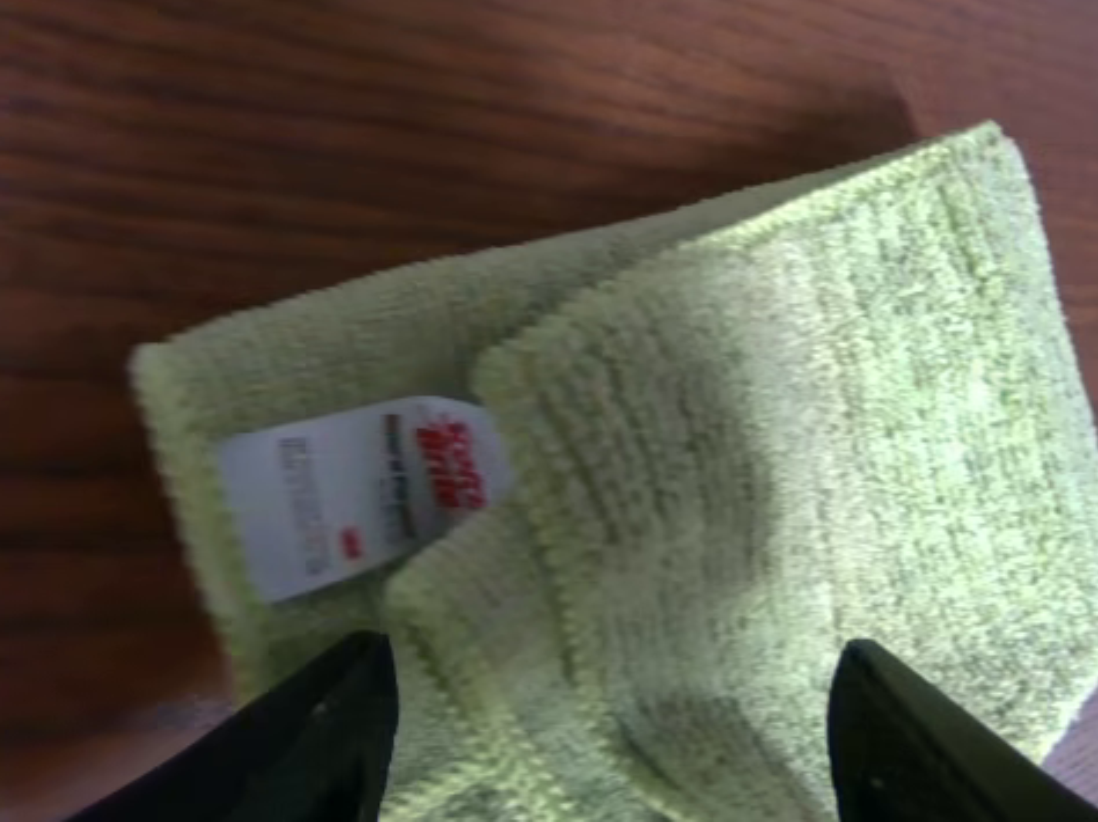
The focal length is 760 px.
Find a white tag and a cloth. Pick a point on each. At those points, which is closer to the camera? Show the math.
White tag: at (357, 482), depth ≈ 9.2 cm
Cloth: at (770, 362), depth ≈ 11.2 cm
Depths: 9.2 < 11.2
Answer: white tag
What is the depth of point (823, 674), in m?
0.121
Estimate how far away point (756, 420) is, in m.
0.111
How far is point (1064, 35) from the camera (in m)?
0.224
